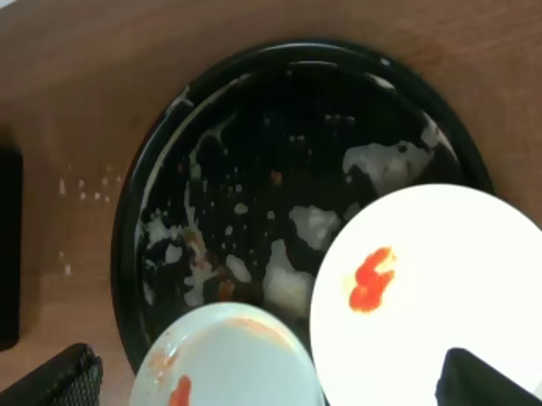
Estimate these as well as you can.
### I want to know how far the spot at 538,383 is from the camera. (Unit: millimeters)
314 mm, roughly.

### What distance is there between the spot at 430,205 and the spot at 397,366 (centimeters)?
Straight line: 11.6 cm.

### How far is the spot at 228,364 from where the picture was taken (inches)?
Roughly 17.3 in from the viewpoint.

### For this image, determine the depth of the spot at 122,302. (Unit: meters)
The spot at 122,302 sits about 0.508 m away.

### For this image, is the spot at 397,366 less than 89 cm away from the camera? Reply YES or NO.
YES.

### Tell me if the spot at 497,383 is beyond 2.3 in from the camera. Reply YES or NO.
YES.

